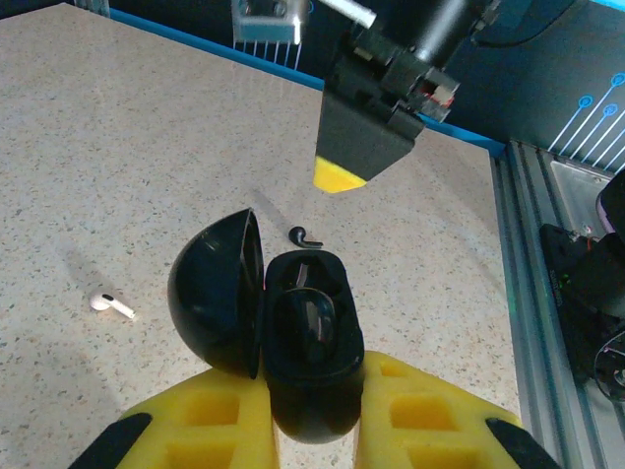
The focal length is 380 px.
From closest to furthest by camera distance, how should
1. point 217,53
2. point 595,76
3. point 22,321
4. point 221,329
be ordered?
point 221,329
point 22,321
point 595,76
point 217,53

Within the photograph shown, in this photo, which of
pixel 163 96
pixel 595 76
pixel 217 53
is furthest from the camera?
pixel 217 53

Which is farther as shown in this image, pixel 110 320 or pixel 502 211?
pixel 502 211

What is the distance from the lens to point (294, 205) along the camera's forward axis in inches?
15.11

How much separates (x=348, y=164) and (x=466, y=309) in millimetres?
192

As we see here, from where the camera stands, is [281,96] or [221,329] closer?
[221,329]

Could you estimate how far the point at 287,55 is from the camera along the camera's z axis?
62.3 centimetres

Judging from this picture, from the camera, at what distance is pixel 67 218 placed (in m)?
0.31

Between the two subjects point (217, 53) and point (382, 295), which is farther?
point (217, 53)

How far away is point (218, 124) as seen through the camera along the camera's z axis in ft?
1.50

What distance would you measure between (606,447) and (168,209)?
390 millimetres

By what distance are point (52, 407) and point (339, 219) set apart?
268 millimetres

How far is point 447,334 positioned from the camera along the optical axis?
1.030 ft

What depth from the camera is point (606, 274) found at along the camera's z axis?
33.6cm

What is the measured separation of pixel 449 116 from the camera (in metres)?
0.61

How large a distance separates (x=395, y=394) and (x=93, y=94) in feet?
1.65

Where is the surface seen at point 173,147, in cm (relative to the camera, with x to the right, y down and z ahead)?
(-14.8, -9.3, 40.7)

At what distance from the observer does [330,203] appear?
0.40 metres

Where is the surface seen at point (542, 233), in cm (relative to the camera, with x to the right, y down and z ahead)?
(26.5, -0.2, 43.8)

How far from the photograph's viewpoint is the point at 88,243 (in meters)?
0.30

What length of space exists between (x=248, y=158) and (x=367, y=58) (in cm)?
25.6

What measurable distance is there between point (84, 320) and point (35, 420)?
64 millimetres

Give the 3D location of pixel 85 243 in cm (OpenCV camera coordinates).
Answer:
(-17.9, 0.7, 29.8)
